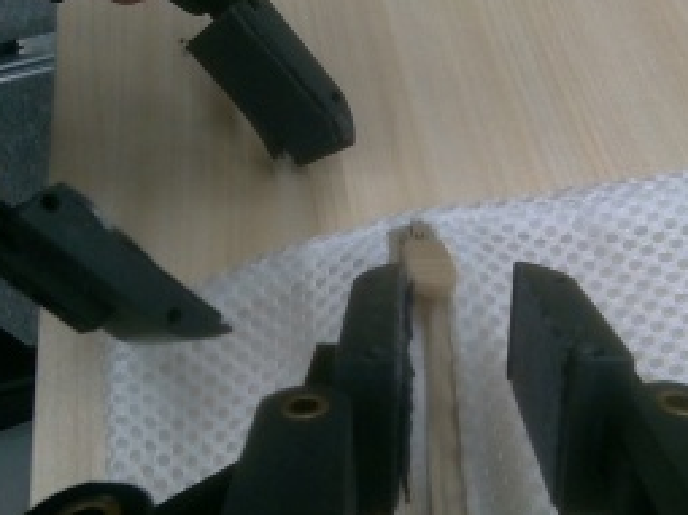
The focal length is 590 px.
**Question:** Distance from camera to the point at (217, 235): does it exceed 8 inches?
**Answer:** No.

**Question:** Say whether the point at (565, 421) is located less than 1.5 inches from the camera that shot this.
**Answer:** No.

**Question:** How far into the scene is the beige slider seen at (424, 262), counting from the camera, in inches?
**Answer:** 5.2 inches.

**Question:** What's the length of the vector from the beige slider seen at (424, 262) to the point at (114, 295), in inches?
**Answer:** 2.5 inches.

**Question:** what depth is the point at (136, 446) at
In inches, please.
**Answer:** 5.2 inches.

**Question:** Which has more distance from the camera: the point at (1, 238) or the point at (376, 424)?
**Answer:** The point at (1, 238).

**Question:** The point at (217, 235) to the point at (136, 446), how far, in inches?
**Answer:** 2.1 inches.

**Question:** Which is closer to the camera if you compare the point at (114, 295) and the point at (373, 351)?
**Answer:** The point at (373, 351).

